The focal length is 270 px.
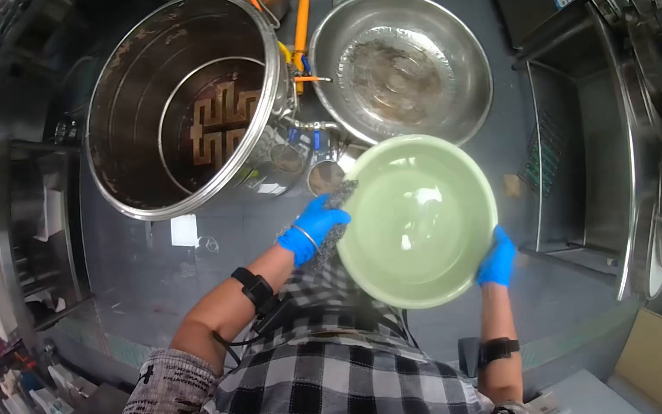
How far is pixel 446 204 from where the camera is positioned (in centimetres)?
52.2

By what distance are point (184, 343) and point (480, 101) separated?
52.37 inches

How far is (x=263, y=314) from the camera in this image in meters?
0.350

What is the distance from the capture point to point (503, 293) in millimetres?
369

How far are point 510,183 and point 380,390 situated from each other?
1.466 meters

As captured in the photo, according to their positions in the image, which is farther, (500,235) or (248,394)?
(500,235)

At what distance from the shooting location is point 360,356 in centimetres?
22.1

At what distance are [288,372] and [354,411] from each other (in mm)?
63

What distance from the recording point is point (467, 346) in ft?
1.118

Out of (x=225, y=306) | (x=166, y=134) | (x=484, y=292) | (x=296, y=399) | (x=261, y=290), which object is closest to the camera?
(x=296, y=399)

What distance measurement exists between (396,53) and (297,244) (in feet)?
4.033

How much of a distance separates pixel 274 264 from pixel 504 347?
1.260 ft

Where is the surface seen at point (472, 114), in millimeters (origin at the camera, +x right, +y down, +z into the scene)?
(642, -430, 1048)

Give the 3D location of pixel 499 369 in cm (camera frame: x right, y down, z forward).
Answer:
(25.9, 25.0, 29.4)

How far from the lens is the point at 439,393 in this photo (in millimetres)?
188

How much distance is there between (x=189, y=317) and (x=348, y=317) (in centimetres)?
24.7

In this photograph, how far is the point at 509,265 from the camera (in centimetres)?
39.7

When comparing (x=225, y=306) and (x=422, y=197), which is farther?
(x=422, y=197)

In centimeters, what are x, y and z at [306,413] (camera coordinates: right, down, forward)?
(-1.9, 14.9, 15.0)

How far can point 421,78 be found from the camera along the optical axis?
1195 mm

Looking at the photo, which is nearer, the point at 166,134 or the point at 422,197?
the point at 422,197

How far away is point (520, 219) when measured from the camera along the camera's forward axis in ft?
4.128

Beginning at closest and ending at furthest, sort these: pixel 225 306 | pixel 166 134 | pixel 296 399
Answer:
pixel 296 399 < pixel 225 306 < pixel 166 134
